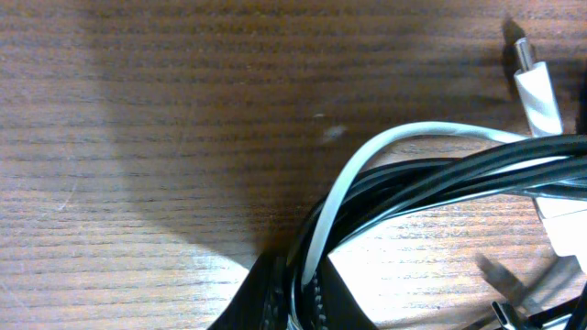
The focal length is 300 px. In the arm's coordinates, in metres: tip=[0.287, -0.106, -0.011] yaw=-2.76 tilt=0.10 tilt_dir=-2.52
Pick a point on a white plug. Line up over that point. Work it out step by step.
White plug: pixel (561, 212)
Spot straight below the gripper: (293, 270)
Offset right in the picture ≈ 0.081 m
Offset up in the picture ≈ 0.020 m
Picture right, in the arm's axes = (cos(yaw), sin(yaw)) = (cos(-2.76), sin(-2.76)) = (-0.928, -0.372)
Picture up, in the arm's axes = (-sin(yaw), cos(yaw)) = (0.372, -0.928)
Move = offset right * picture right + offset up * picture up = 0.081 * (-0.928, -0.372) + 0.020 * (0.372, -0.928) = (-0.068, -0.049) m
New position = tip + move = (0.287, -0.106) + (-0.068, -0.049) = (0.219, -0.155) m
Length of the move = sqrt((-0.068)^2 + (-0.049)^2) = 0.084 m
Already lined up (within 0.02 m)? 0.084 >= 0.02, so no
